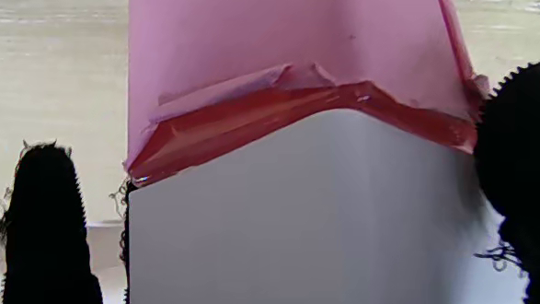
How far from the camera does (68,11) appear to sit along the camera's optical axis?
211 mm

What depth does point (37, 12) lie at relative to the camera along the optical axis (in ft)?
0.688

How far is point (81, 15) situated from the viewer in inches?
8.46

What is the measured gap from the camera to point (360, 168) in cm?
7.2

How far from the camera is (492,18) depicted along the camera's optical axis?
0.241 meters

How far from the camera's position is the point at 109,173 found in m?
0.391

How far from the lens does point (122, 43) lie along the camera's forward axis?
0.776 ft

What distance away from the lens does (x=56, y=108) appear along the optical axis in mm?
291

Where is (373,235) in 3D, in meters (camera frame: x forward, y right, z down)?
(0.072, 0.013, 0.011)

